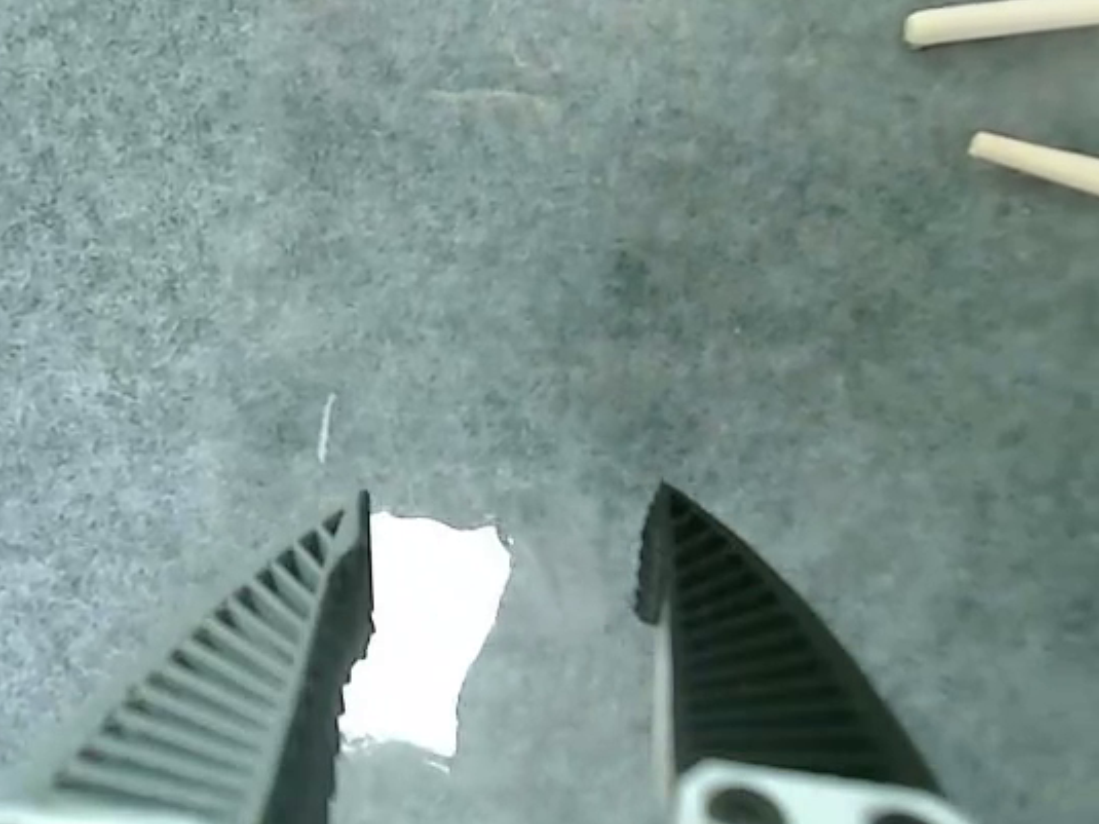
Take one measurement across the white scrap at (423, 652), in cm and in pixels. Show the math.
True size ≈ 4.6 cm
Edge pixels: (409, 744), (444, 523)
Size in pixels = √((444 − 409)² + (744 − 523)²) = 224 px
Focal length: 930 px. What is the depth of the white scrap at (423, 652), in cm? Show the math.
Depth = focal length × true size ÷ size in pixels = 930 × 4.6 ÷ 224 = 19.1 cm
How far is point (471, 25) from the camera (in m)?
0.17
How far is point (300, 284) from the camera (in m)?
0.19
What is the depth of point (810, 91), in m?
0.17
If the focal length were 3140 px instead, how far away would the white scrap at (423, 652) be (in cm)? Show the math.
Depth = focal length × true size ÷ size in pixels = 3140 × 4.6 ÷ 224 = 64.5 cm
